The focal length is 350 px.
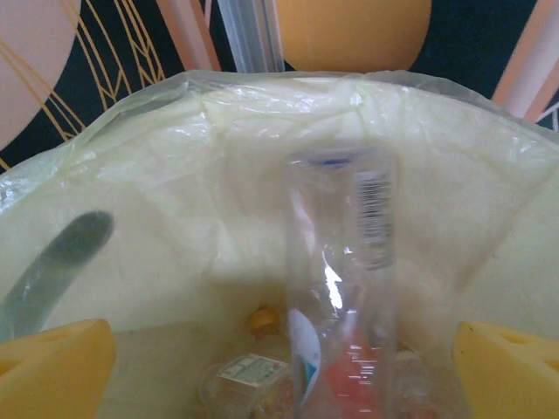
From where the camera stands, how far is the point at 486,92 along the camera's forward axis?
0.31 metres

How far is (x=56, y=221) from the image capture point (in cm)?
15.3

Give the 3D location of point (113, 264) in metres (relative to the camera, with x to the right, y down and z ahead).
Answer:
(-0.090, 0.029, 0.189)

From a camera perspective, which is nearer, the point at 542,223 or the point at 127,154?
the point at 542,223

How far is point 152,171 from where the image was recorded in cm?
17.4

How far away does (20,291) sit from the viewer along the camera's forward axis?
0.15m

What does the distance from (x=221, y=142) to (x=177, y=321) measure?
0.15 meters

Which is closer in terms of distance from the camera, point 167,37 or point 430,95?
point 430,95

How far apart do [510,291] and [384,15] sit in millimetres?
252

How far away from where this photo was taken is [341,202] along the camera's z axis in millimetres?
180

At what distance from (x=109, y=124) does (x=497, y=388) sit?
16.1cm

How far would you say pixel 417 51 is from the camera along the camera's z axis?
0.31m

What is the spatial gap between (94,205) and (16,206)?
1.29 inches

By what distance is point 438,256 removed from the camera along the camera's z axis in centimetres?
19.7

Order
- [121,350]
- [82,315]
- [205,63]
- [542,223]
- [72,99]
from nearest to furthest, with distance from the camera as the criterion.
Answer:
[542,223] → [82,315] → [121,350] → [72,99] → [205,63]

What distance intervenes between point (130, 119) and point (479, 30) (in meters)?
0.28

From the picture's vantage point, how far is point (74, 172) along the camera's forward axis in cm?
14.9

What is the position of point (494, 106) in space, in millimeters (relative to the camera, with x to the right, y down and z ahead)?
(85, -41, 134)

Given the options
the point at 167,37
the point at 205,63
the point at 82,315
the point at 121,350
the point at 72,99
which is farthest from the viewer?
the point at 205,63

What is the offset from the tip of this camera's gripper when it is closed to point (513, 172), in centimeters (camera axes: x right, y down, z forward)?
(8.8, -4.9, 3.6)

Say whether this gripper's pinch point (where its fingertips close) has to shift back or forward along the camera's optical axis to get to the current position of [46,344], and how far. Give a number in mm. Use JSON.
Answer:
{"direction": "back", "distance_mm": 18}

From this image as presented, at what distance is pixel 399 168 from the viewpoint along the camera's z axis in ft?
0.56

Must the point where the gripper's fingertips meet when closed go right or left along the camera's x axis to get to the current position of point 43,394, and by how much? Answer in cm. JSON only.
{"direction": "left", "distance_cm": 4.8}

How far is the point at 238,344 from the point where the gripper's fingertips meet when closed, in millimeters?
270

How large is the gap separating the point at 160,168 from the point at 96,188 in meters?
0.03

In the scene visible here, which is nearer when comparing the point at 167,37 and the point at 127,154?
the point at 127,154

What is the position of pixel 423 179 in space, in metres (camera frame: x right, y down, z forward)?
(0.070, -0.015, 0.166)
